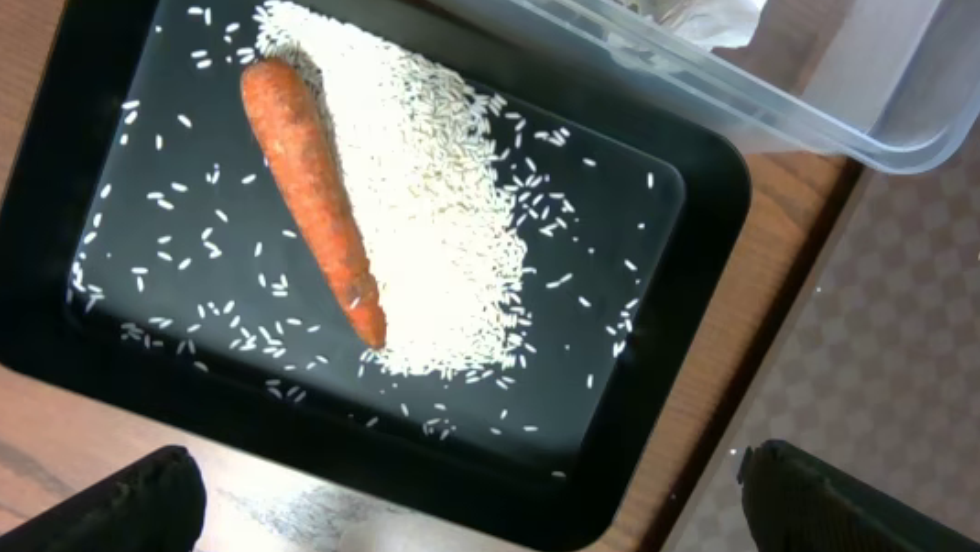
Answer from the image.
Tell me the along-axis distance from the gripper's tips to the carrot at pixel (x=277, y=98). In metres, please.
The carrot at pixel (x=277, y=98) is 0.169 m ahead.
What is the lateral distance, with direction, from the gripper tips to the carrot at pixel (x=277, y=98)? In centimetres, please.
Roughly 7.5 cm left for the carrot at pixel (x=277, y=98).
